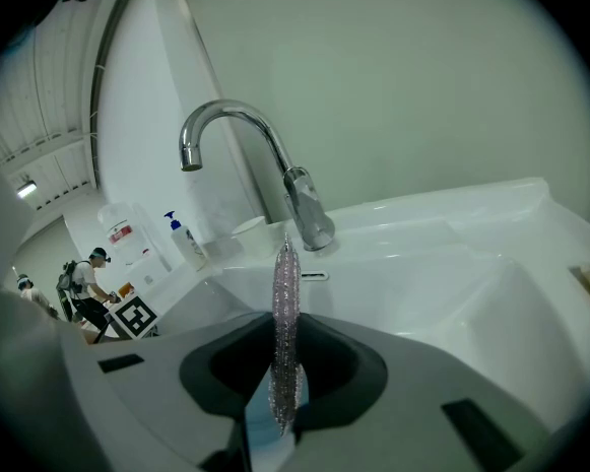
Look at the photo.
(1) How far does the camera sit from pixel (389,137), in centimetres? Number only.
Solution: 29.9
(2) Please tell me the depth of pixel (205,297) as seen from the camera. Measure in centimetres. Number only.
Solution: 34.5
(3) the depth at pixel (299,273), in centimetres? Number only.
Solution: 11.0
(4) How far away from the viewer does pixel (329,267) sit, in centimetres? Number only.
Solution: 22.9
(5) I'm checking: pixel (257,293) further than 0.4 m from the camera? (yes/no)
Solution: no
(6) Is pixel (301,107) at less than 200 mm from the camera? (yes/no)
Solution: no
